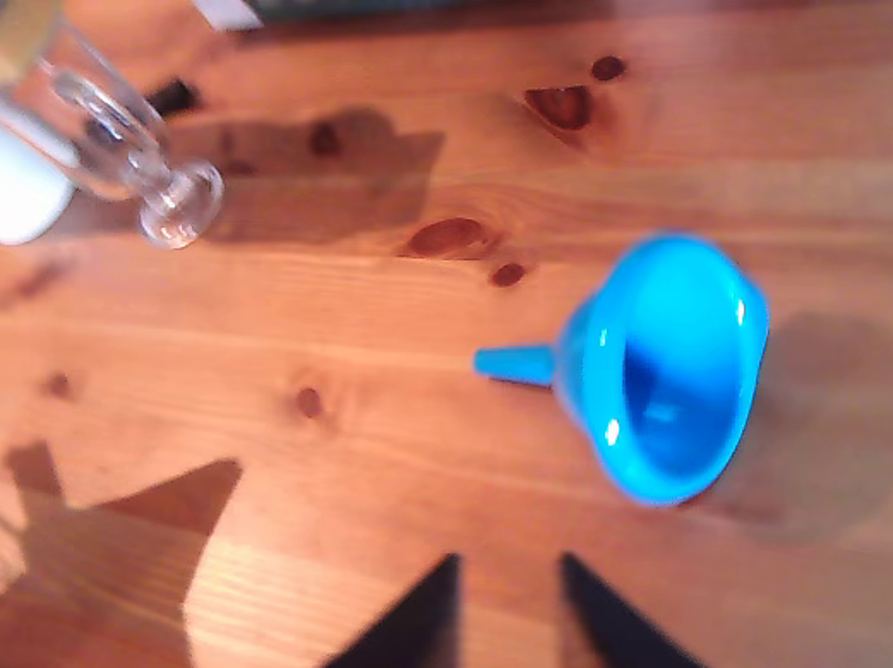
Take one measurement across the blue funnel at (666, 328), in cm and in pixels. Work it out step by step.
Real size ≈ 6.9 cm
Opposite edges: (584, 430), (725, 257)
Apparent size = √((725 - 584)² + (430 - 257)²) = 223 px
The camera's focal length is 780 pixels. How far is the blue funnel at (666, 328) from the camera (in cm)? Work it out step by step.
Depth = focal length · real size / apparent size = 780 · 6.9 / 223 = 24.1 cm
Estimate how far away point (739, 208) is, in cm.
30.8
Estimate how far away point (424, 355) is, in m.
0.337
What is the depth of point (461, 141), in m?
0.381
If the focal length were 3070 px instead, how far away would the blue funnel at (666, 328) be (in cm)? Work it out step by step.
Depth = focal length · real size / apparent size = 3070 · 6.9 / 223 = 95.0 cm
